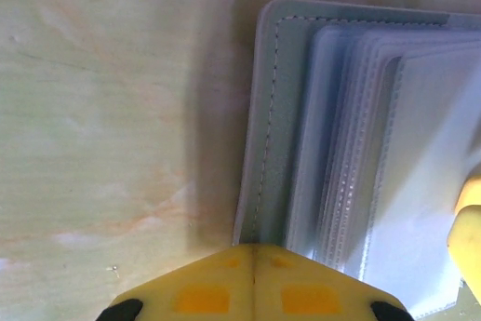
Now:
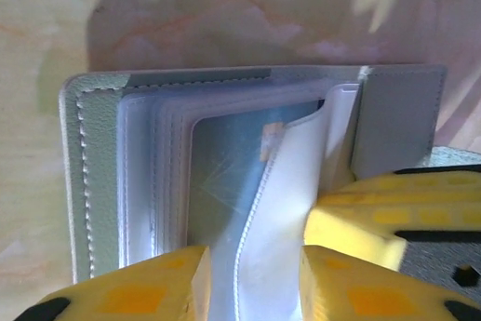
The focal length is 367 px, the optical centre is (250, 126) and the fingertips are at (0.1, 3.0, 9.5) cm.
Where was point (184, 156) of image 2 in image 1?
[373, 97]
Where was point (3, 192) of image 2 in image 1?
[189, 126]
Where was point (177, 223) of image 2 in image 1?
[354, 176]
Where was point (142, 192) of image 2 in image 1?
[323, 136]
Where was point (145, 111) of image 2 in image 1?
[339, 45]
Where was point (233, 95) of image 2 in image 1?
[424, 35]
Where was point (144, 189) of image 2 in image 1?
[326, 133]
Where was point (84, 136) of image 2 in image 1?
[276, 68]
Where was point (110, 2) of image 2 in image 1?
out of view
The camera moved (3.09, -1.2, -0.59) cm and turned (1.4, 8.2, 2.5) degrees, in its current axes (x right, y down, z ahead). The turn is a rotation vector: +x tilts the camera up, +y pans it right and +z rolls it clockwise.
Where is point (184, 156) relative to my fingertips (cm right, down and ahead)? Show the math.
Match in image 1: (373, 97)
Lens distortion: small
With the camera's turn undone = (373, 97) rotated by (-1.4, -8.2, -2.5) degrees = (316, 103)
Disparity in x = 316 - 184 = 132 px
Pixels from centre = 316 - 250 = 66 px
Depth = (focal length · move right - pixels from centre · move ahead) / disparity = (367 · 3.09 - 66 · (-0.59)) / 132 = (1134.03 - (-38.94)) / 132 = 1172.97 / 132 = 8.9 cm
Right of the camera = (x - centre x) · depth / focal length = (184 - 250) · 8.9 / 367 = -1.6 cm
Down from the camera = (y - centre y) · depth / focal length = (156 - 126) · 8.9 / 367 = 0.7 cm
From the fingertips = (right, down, depth) - fingertips = (-1.6, 0.7, 8.9) - (0.1, 3.0, 9.5) = (-1.7, -2.3, -0.6) cm
Would the fingertips close on that exact spot? no
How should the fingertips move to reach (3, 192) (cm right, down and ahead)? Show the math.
Match in image 1: (189, 126)
Lens distortion: small
With the camera's turn undone = (189, 126) rotated by (-1.4, -8.2, -2.5) degrees = (134, 139)
Disparity in x = 134 - 3 = 131 px
Pixels from centre = 134 - 250 = -116 px
Depth = (focal length · move right - pixels from centre · move ahead) / disparity = (367 · 3.09 - (-116) · (-0.59)) / 131 = (1134.03 - 68.44) / 131 = 1065.59 / 131 = 8.1 cm
Right of the camera = (x - centre x) · depth / focal length = (3 - 250) · 8.1 / 367 = -5.5 cm
Down from the camera = (y - centre y) · depth / focal length = (192 - 126) · 8.1 / 367 = 1.5 cm
From the fingertips = (right, down, depth) - fingertips = (-5.5, 1.5, 8.1) - (0.1, 3.0, 9.5) = (-5.6, -1.5, -1.4) cm
Would the fingertips close on that exact spot? no
